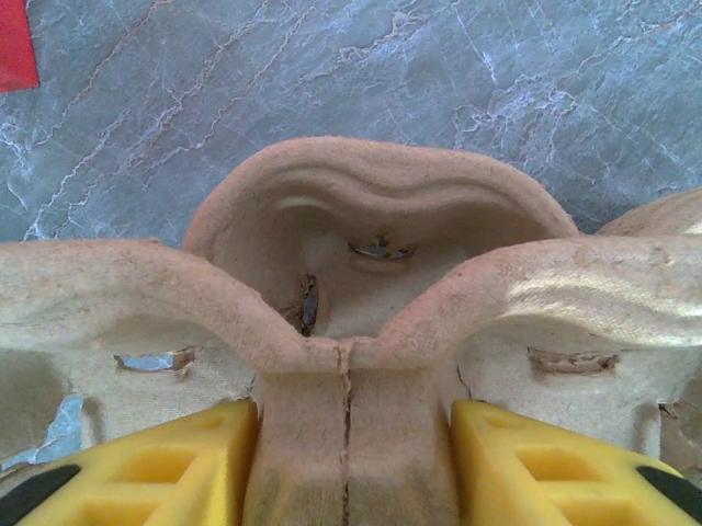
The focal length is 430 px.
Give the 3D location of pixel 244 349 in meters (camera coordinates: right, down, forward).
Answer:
(-0.019, 0.015, 0.072)

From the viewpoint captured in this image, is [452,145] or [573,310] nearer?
[573,310]

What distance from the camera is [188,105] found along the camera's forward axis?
166 millimetres

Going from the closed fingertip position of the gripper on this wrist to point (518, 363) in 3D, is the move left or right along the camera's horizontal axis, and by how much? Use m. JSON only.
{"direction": "right", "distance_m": 0.038}

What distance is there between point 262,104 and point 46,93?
0.086m

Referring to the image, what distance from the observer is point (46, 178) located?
171mm

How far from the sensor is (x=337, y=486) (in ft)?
0.220

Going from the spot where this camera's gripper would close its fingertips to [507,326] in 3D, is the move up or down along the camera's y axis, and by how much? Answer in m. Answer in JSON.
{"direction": "up", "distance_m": 0.021}

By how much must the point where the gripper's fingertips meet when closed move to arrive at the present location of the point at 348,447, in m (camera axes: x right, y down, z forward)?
(-0.002, -0.005, -0.024)

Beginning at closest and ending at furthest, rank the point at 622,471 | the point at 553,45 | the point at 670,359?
1. the point at 622,471
2. the point at 670,359
3. the point at 553,45

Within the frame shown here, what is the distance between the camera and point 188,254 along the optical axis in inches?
3.08

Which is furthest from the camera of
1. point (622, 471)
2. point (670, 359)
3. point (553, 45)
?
point (553, 45)

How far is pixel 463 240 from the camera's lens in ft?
0.423

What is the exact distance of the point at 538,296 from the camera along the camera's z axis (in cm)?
7.8

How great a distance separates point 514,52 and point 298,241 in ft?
0.358

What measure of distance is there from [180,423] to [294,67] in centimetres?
13.5

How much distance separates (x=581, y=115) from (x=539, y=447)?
0.138m

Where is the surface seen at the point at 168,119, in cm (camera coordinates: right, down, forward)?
(-7.3, -5.5, 16.7)

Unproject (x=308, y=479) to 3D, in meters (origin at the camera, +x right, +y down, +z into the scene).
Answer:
(-0.007, 0.035, 0.067)

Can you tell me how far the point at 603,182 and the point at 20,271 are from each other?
0.182m

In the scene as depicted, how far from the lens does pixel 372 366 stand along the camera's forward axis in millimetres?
72

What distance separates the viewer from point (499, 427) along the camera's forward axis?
0.077 metres

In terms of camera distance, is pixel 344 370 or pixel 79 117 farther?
pixel 79 117

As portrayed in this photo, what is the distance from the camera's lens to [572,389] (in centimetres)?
10.1

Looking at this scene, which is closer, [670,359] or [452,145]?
[670,359]

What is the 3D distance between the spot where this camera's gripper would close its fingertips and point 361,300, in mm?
64

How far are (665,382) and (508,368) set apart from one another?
0.118ft
